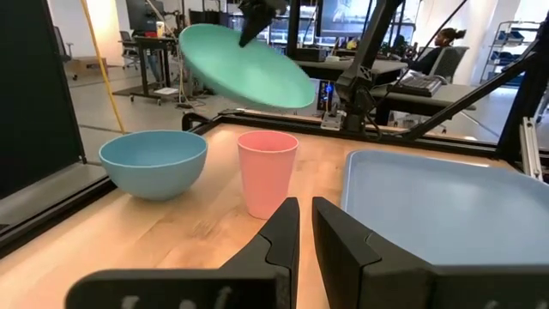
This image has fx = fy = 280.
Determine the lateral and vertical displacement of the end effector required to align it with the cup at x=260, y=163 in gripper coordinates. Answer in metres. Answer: Left 0.031 m, down 0.068 m.
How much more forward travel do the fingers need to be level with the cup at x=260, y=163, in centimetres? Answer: 22.2 cm.
